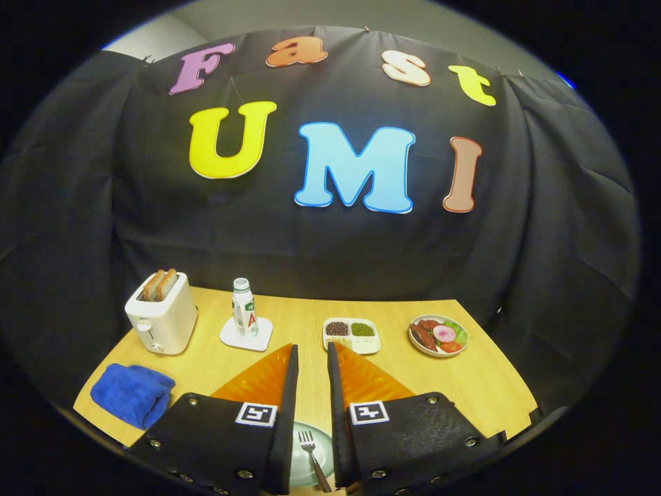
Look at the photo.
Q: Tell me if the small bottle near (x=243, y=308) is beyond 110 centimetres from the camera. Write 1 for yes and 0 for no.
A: 0
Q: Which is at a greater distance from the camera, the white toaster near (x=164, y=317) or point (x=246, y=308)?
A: Point (x=246, y=308).
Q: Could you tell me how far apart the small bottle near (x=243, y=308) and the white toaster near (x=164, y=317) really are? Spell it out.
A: Eighteen centimetres.
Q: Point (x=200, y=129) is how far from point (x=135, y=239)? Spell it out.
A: Fifty centimetres.
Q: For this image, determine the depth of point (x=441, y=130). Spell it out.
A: Fifty-four centimetres.
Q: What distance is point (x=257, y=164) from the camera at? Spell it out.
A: Fifty-five centimetres.
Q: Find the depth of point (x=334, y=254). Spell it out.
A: Sixty-eight centimetres.
